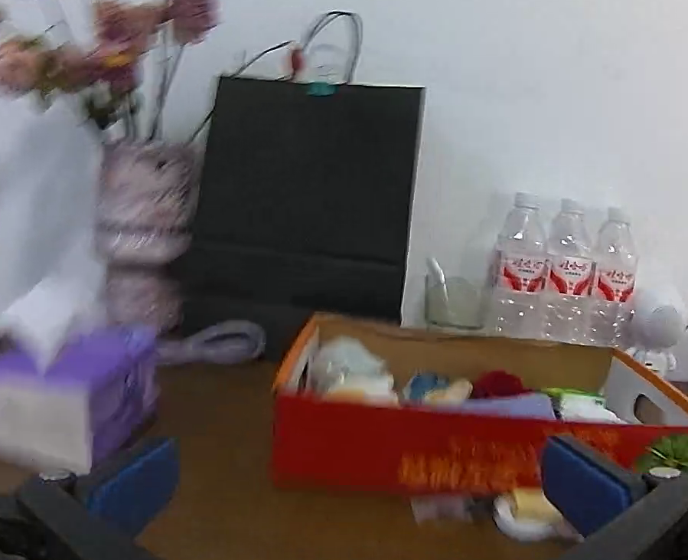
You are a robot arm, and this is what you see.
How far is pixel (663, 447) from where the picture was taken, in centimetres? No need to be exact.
It's 35 centimetres away.
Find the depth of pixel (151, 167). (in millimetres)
About 651 millimetres from the camera.
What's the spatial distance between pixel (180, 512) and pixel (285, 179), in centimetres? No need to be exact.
Just about 41 centimetres.
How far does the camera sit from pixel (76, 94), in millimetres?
I'd say 630 millimetres.
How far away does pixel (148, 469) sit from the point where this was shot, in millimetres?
Somewhere near 116 millimetres.
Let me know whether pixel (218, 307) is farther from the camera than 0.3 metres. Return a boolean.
true
